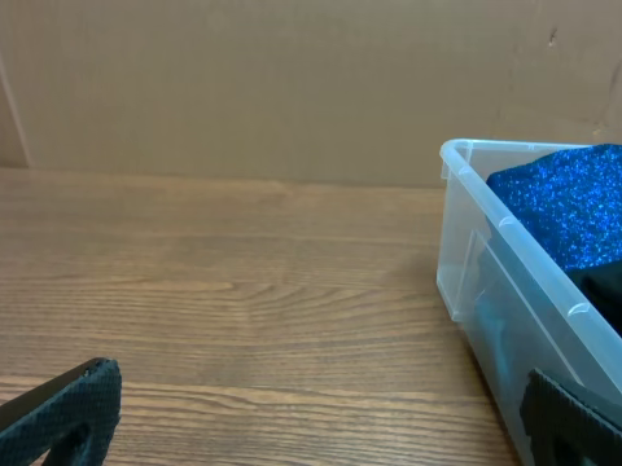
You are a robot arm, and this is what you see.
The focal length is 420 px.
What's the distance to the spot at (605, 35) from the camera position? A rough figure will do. Approximately 521 millimetres
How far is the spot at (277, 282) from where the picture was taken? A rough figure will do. Approximately 409 millimetres
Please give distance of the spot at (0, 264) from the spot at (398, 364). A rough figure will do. Approximately 391 millimetres
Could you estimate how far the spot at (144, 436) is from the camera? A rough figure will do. Approximately 265 millimetres
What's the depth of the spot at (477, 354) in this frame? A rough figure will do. Approximately 322 millimetres
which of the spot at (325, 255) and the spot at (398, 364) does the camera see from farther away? The spot at (325, 255)
